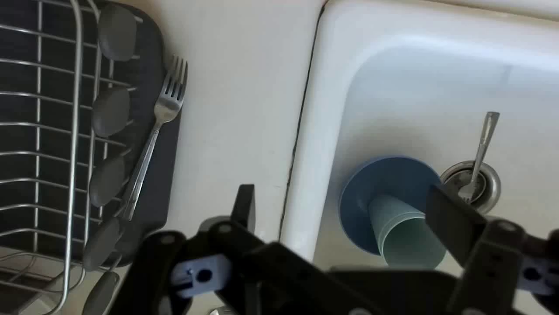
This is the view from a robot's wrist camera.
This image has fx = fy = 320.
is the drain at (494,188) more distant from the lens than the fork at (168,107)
Yes.

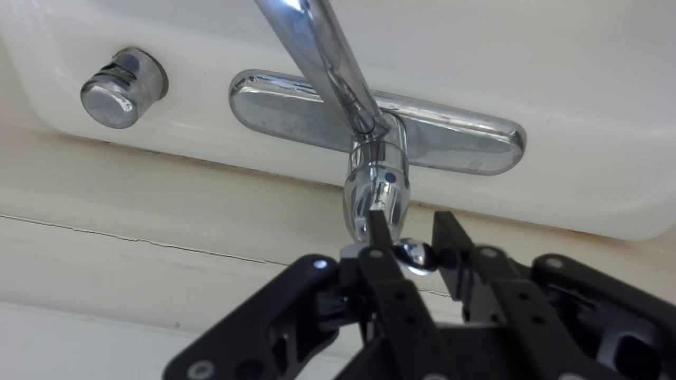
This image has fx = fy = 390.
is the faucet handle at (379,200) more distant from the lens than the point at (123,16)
No.

